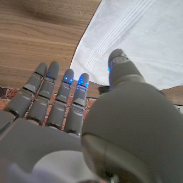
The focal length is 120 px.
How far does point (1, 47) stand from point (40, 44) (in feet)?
0.346

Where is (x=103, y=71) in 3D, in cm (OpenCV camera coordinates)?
(3.0, -5.6, 38.9)

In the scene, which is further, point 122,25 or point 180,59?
point 180,59

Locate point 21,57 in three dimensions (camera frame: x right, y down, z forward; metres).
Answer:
(-0.195, -0.088, 0.309)

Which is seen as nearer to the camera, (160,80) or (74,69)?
(74,69)

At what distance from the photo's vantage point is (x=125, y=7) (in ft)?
0.614

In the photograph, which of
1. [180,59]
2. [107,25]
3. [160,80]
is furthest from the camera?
[160,80]

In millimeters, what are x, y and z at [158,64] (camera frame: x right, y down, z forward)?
(158, -60, 352)

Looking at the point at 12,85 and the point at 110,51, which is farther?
the point at 12,85

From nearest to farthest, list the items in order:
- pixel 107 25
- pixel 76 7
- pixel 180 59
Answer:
1. pixel 76 7
2. pixel 107 25
3. pixel 180 59

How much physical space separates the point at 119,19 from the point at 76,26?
67 mm

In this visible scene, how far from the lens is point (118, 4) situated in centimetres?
18.2

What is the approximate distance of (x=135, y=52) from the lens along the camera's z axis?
0.296 metres

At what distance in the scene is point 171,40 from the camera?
0.860 feet

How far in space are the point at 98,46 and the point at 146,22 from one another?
0.088 meters

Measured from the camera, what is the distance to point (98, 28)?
0.726 ft

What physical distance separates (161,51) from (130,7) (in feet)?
0.463

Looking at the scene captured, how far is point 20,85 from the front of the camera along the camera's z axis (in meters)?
0.589

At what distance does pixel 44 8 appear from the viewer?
17.5cm

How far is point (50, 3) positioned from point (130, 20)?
12.1cm

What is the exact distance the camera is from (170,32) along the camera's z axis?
0.242 meters

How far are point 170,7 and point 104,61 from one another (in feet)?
0.525

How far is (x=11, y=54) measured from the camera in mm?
291
